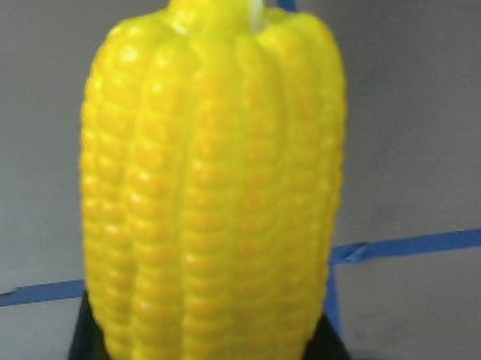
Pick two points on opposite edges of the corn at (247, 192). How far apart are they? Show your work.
True size ≈ 4.6 cm
Endpoints: (81, 192), (338, 192)
Size in pixels = 338 - 81 = 257 px
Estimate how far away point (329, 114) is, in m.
0.109
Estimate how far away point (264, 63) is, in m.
0.102
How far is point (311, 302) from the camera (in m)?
0.118
